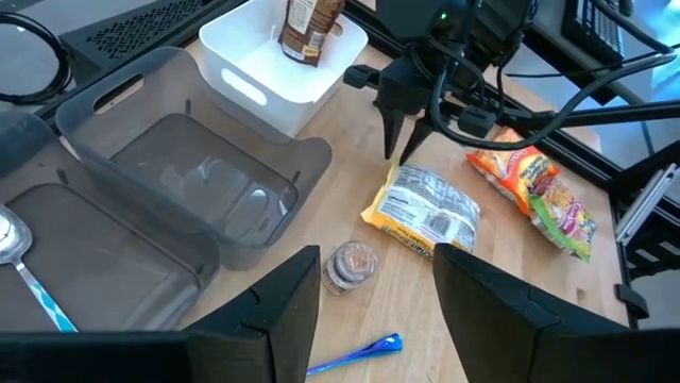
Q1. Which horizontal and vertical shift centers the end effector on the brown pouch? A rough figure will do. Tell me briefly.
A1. Go 7 cm to the left and 10 cm up.

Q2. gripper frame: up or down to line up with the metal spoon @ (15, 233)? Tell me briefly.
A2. Move the gripper down.

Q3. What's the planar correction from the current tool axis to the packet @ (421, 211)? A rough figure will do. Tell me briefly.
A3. It's 8 cm to the right and 10 cm down.

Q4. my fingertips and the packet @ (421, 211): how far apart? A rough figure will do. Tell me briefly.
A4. Distance is 30 cm.

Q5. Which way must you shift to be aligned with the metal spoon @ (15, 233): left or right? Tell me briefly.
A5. Left, I think.

